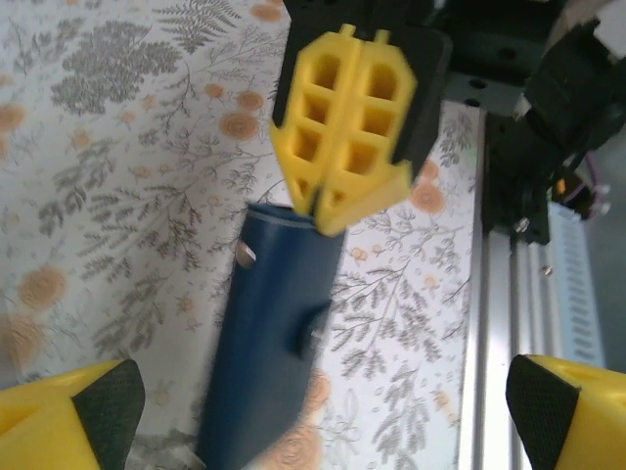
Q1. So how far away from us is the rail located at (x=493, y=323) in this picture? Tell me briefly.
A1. 12.8 inches from the camera.

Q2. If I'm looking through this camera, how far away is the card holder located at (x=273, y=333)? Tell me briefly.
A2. Roughly 5.1 inches from the viewpoint.

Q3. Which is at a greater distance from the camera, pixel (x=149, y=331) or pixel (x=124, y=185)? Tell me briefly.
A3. Pixel (x=124, y=185).

